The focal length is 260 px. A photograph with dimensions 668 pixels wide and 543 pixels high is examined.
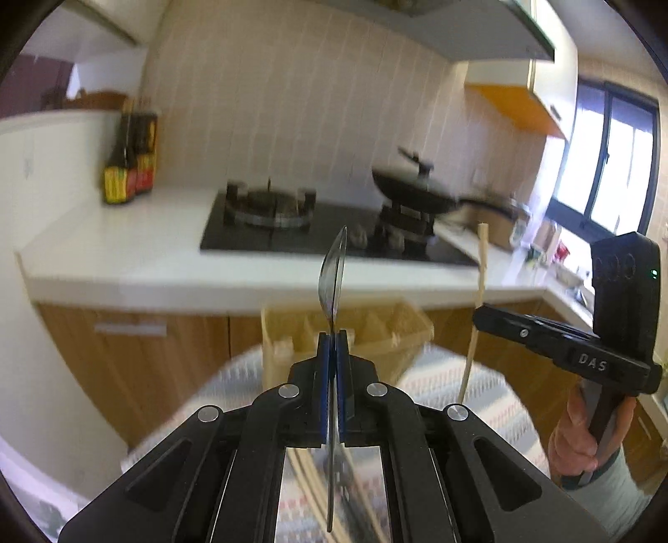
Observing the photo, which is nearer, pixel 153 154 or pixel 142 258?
pixel 142 258

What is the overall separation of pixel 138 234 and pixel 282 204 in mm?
339

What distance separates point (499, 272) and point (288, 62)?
970 millimetres

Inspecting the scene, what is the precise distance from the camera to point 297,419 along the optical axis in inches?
2.72

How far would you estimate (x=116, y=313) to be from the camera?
0.940ft

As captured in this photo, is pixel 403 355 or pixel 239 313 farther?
pixel 239 313

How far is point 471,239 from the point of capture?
988 millimetres

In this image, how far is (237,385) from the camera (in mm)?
313

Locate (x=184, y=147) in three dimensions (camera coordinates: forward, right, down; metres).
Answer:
(0.671, -0.491, -0.409)

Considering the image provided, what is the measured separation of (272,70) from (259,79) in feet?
0.179

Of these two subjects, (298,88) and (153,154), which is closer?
(153,154)

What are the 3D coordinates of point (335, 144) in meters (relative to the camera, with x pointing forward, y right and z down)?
(0.846, 0.006, -0.454)

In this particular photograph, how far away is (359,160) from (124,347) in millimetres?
921

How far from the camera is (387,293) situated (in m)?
0.433

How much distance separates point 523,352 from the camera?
0.840m

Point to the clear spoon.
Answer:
[332,272]

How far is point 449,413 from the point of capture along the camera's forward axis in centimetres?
6.1

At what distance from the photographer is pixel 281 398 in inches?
2.91
